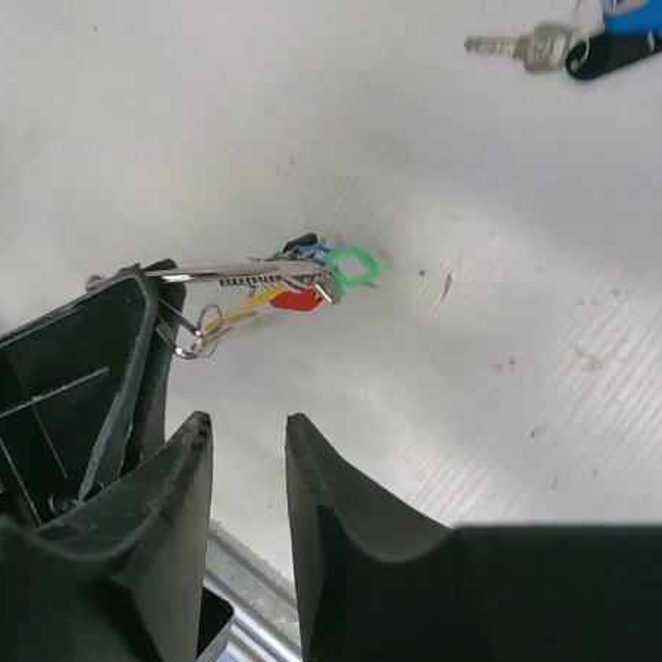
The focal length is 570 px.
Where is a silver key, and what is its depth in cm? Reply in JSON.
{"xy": [543, 47], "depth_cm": 29.8}
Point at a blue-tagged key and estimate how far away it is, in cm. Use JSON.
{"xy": [626, 21], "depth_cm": 27.8}
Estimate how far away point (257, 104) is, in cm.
37.4
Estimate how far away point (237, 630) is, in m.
0.436
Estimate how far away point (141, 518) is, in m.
0.080
